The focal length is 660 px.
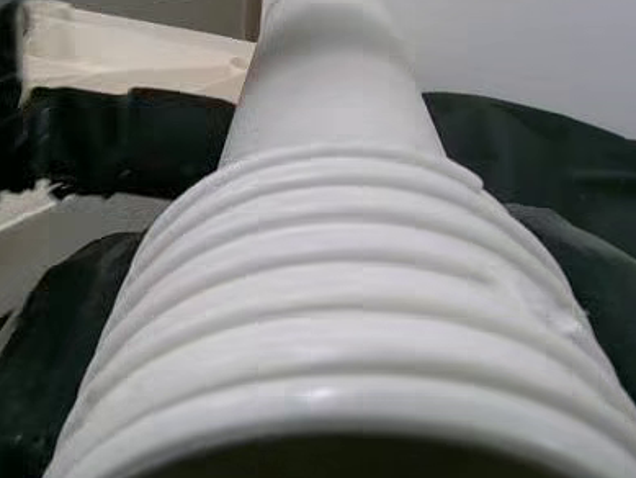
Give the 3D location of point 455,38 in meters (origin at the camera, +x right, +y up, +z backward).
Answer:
(0.112, 0.165, -0.541)

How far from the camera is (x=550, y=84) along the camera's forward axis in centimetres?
52.4

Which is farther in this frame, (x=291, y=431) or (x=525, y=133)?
(x=525, y=133)

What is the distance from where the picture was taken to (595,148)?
449 mm

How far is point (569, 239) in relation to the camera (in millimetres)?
76

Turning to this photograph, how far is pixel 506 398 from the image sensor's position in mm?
53

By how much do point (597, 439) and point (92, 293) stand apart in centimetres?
4.9

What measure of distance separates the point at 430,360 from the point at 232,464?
0.024m

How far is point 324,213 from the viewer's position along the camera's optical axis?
0.060 metres

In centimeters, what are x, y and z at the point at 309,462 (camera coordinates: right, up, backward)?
(-0.1, -2.1, -6.5)

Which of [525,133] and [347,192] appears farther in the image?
[525,133]

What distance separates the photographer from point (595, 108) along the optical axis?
0.517 m

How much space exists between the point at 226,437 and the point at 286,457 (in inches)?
0.64

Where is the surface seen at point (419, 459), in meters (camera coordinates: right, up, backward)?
(0.009, -0.020, -0.064)

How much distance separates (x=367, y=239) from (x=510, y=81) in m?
0.515

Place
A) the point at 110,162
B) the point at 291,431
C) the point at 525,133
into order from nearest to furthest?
1. the point at 291,431
2. the point at 110,162
3. the point at 525,133

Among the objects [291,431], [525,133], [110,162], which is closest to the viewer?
[291,431]

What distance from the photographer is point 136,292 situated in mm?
62

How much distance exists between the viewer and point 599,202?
356 mm

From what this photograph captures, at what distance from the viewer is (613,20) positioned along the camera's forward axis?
0.492m
